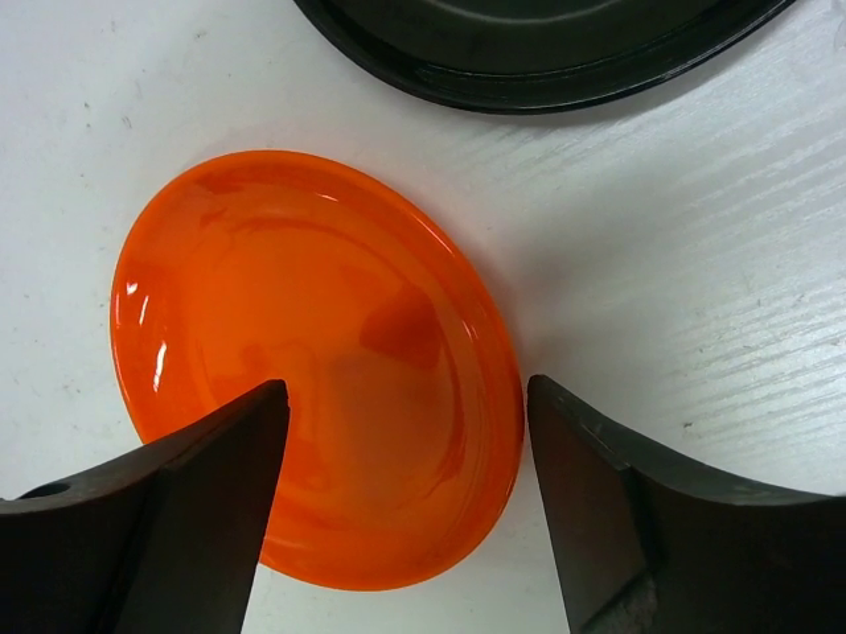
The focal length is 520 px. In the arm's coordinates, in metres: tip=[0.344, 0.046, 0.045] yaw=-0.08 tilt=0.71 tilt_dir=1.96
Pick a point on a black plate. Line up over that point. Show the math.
Black plate: at (483, 56)
Spot straight below the gripper: (424, 372)
Gap right in the image: about 0.021 m
Gap up in the image: about 0.086 m
Image right, in the arm's axes = (cos(yaw), sin(yaw)) = (cos(-0.08), sin(-0.08)) = (0.997, -0.080)
Image up, in the arm's axes = (-sin(yaw), cos(yaw)) = (0.080, 0.997)
Move = gap right * image right + gap up * image up = 0.021 * (0.997, -0.080) + 0.086 * (0.080, 0.997) = (0.028, 0.084) m
Target = tip + move = (0.344, 0.046) + (0.028, 0.084) = (0.372, 0.130) m
Distance to move = sqrt(0.028^2 + 0.084^2) = 0.089 m
Lined up already (within 0.02 m)? 0.089 >= 0.02, so no
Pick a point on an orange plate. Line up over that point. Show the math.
Orange plate: at (271, 264)
Spot straight below the gripper: (424, 372)
Gap right in the image: about -0.051 m
Gap up in the image: about 0.032 m
Image right, in the arm's axes = (cos(yaw), sin(yaw)) = (cos(-0.08), sin(-0.08)) = (0.997, -0.080)
Image up, in the arm's axes = (-sin(yaw), cos(yaw)) = (0.080, 0.997)
Move = gap right * image right + gap up * image up = -0.051 * (0.997, -0.080) + 0.032 * (0.080, 0.997) = (-0.048, 0.036) m
Target = tip + move = (0.344, 0.046) + (-0.048, 0.036) = (0.296, 0.082) m
Distance to move = sqrt((-0.048)^2 + 0.036^2) = 0.060 m
Lined up already (within 0.02 m)? 0.060 >= 0.02, so no
